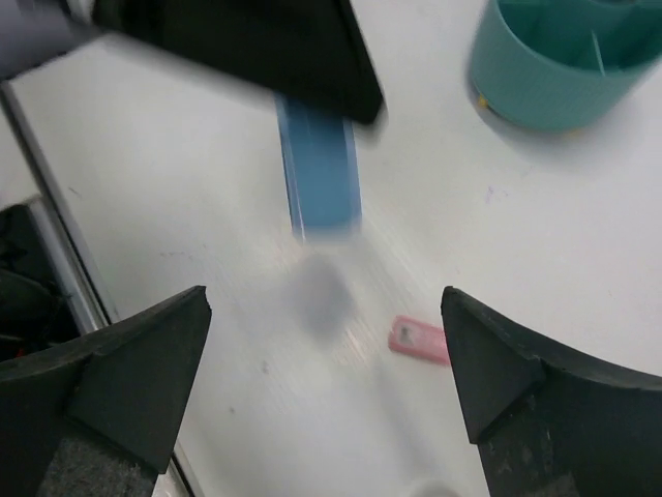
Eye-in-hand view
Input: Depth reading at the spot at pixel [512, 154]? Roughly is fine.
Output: 0.38 metres
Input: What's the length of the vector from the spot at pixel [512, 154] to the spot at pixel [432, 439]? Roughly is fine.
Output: 0.26 metres
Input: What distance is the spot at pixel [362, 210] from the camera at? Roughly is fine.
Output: 0.37 metres
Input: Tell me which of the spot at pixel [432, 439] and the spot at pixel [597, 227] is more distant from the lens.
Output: The spot at pixel [597, 227]
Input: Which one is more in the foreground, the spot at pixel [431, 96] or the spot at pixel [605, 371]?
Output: The spot at pixel [605, 371]
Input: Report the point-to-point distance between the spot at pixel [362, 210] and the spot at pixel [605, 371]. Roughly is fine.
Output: 0.30 metres
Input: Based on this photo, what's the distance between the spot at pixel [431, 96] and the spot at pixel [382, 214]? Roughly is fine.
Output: 0.14 metres
